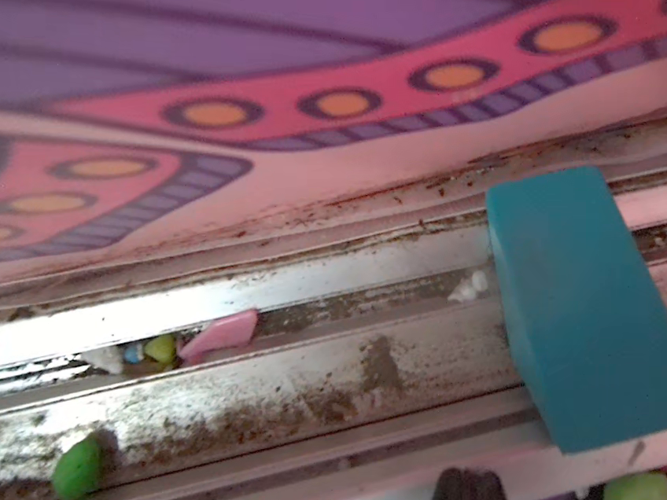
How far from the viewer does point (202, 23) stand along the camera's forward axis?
0.05 m

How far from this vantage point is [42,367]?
0.14 meters

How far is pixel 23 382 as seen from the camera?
0.15m

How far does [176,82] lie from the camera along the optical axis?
59mm

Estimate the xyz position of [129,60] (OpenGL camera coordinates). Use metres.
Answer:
(-0.018, 0.017, -0.055)

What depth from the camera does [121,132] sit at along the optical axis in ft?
0.22

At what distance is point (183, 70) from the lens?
0.187 ft

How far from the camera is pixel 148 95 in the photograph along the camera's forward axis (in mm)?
61

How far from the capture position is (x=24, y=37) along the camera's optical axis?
0.171ft

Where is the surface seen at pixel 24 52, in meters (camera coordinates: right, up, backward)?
(-0.026, 0.017, -0.054)

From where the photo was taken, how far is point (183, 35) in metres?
0.05

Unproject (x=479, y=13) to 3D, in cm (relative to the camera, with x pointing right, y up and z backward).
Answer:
(1.4, 2.2, -4.9)
